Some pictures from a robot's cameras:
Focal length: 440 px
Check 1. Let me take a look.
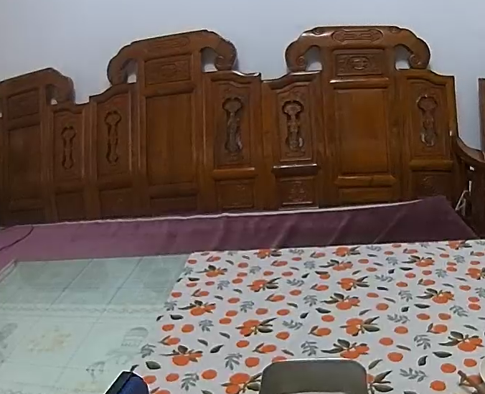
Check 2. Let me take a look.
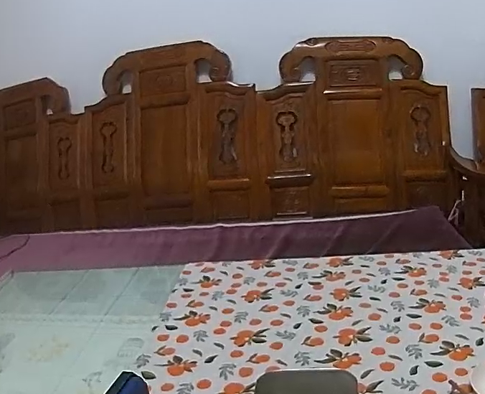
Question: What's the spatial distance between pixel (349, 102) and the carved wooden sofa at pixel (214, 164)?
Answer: About 0.54 m.

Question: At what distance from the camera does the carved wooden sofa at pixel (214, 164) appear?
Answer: About 1.63 m.

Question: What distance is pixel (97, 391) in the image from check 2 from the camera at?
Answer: About 0.59 m.

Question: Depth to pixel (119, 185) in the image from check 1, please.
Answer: About 1.70 m.

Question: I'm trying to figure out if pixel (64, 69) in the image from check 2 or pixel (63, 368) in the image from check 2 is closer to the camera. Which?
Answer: Pixel (63, 368) in the image from check 2.

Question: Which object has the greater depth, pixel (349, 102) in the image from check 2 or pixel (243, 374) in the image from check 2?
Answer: Pixel (349, 102) in the image from check 2.

